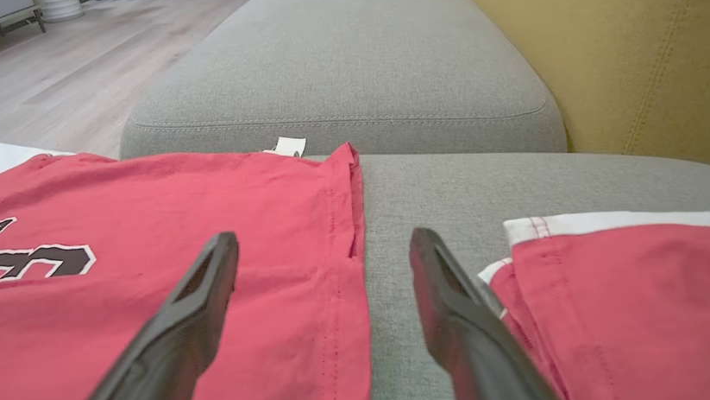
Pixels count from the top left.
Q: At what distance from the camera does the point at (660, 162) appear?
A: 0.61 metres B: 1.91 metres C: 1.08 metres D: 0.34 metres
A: D: 0.34 metres
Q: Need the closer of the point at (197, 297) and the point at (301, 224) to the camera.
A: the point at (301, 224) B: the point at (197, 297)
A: B: the point at (197, 297)
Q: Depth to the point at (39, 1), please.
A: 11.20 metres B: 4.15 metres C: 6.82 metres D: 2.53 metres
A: D: 2.53 metres
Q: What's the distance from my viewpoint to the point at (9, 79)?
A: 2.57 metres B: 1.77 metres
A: B: 1.77 metres
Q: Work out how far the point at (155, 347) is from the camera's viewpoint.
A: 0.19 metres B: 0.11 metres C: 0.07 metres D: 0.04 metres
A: C: 0.07 metres
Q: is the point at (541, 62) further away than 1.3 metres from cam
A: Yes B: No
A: B: No
